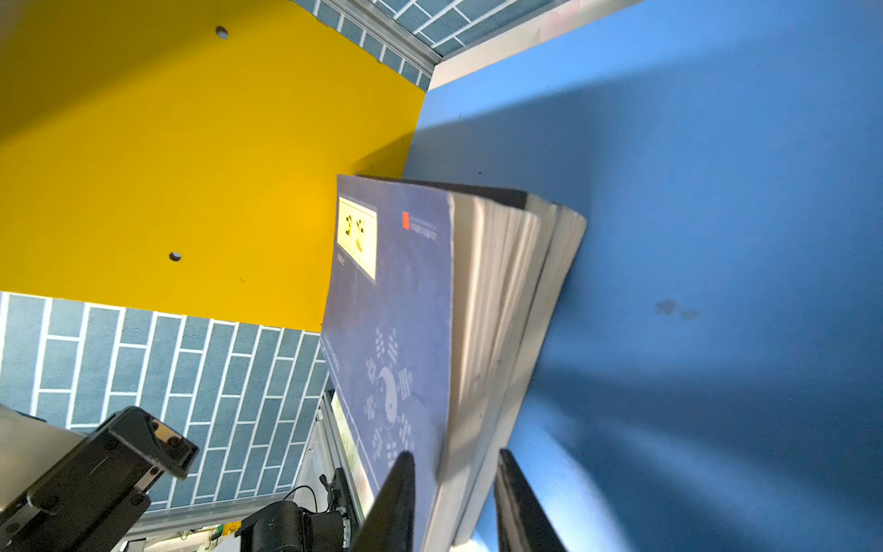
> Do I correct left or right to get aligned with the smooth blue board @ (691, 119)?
right
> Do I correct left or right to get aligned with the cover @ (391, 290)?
left
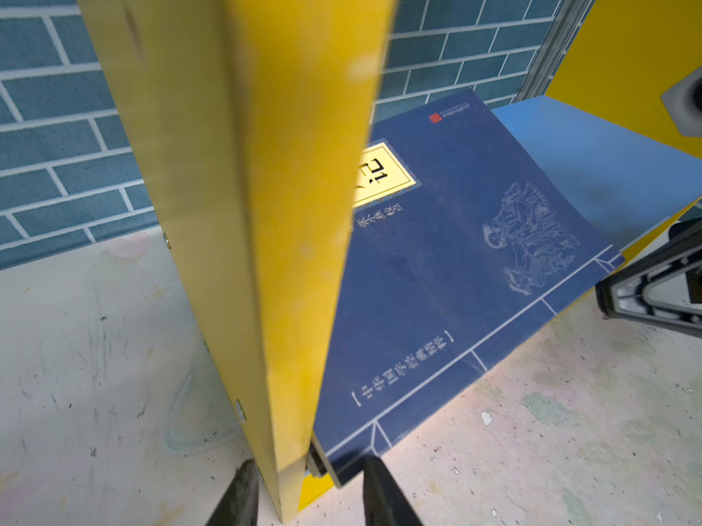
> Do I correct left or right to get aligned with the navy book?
right
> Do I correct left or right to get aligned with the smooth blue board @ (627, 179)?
right
